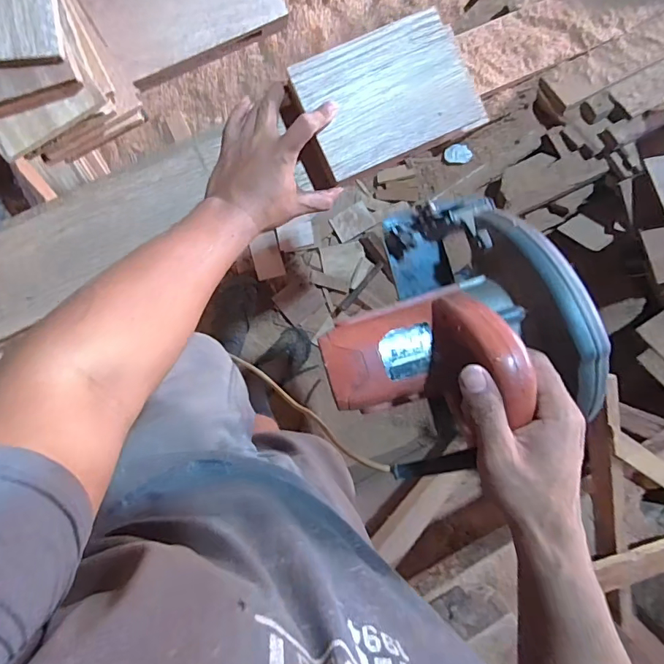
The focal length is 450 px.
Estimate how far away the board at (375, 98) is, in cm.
50.1
